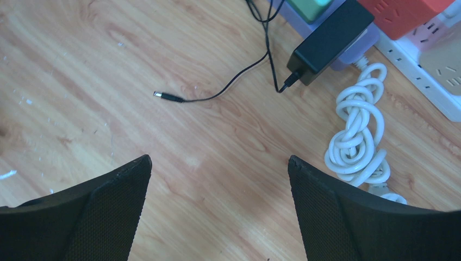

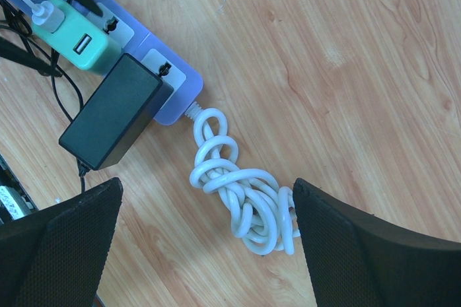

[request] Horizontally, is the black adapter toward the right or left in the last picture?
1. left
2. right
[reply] 1
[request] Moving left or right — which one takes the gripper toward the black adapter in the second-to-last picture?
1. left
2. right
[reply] 2
